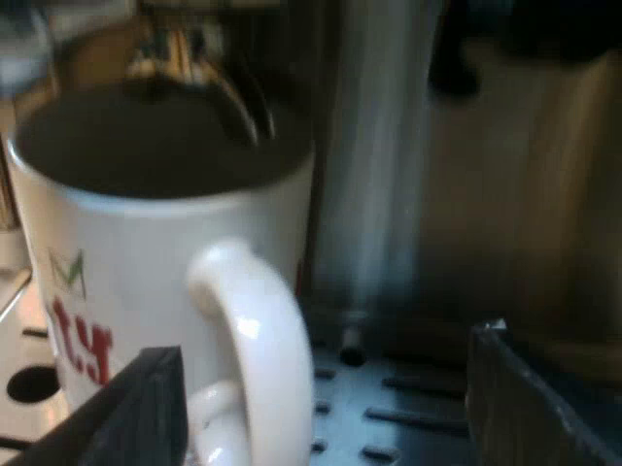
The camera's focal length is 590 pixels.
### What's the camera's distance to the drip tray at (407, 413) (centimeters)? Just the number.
21.8

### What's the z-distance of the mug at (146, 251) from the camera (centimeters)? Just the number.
14.5

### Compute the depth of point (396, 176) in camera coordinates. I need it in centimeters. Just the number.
20.9

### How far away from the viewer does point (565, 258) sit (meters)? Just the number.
0.224

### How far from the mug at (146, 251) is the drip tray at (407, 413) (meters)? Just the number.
0.120

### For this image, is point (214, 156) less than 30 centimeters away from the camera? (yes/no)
yes

